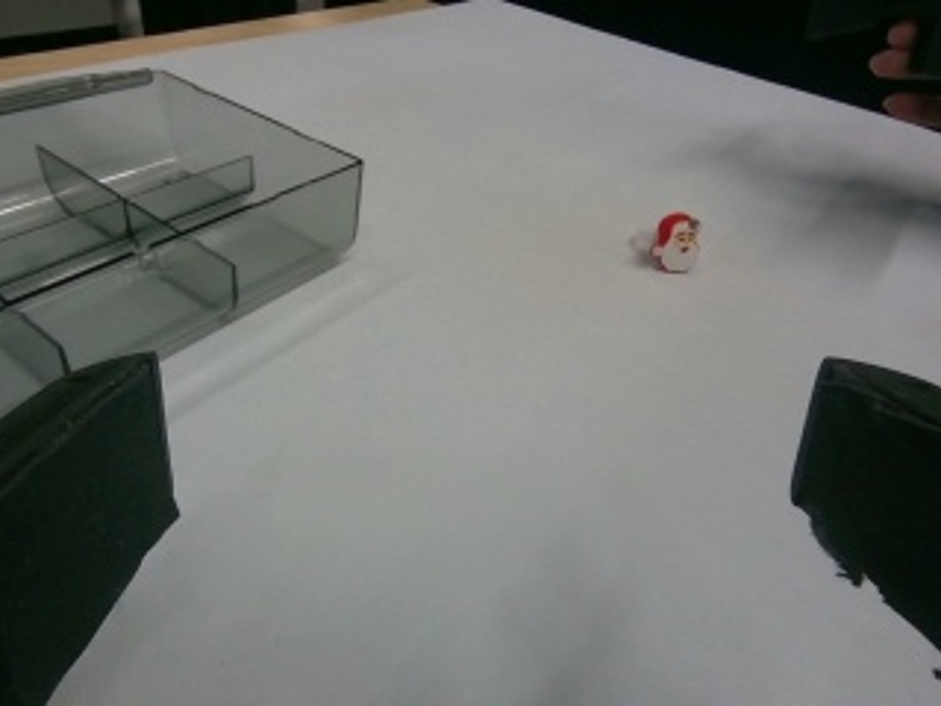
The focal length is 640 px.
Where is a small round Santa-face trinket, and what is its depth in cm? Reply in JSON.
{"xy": [674, 251], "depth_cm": 28.5}
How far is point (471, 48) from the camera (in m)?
0.528
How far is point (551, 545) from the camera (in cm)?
17.4
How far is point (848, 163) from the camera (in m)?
0.429
